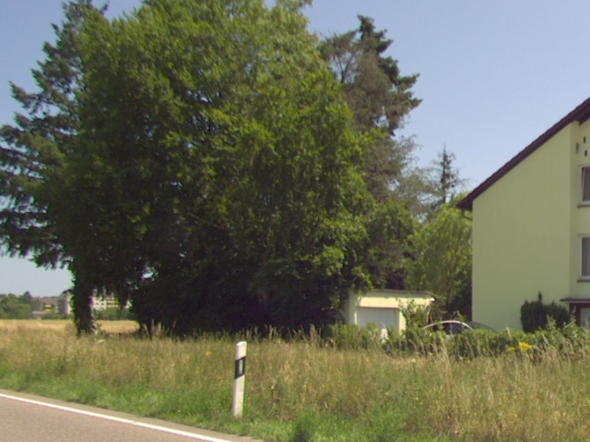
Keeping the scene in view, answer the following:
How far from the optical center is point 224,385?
1052 cm

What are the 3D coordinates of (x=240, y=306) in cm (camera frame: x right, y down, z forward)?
(-242, 385, 3443)

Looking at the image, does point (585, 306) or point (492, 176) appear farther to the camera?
point (492, 176)

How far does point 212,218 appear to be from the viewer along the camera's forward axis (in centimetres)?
3545

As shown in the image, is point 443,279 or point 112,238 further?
point 443,279

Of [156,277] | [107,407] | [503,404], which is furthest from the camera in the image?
[156,277]

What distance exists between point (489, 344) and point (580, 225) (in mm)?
7038

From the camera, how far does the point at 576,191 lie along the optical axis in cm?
2649

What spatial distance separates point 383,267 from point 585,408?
3935cm

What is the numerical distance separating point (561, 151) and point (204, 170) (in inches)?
593

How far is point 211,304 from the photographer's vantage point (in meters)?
34.3

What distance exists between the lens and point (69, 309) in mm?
50266

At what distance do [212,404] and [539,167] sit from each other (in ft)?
64.5

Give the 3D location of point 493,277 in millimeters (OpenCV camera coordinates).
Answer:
(7870, 2148, 28306)

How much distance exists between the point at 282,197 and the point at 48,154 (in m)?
22.1

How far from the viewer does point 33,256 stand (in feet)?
152

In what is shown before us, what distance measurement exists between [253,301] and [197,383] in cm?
2161

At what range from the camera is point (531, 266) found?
26977 mm

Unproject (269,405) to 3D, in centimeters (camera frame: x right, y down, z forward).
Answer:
(-36, 253, 1038)

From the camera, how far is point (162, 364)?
14.4m

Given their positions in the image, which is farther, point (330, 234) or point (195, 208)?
point (195, 208)

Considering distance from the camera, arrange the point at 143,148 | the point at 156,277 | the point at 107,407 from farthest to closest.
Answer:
the point at 156,277 → the point at 143,148 → the point at 107,407

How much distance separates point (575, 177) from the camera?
26486 millimetres
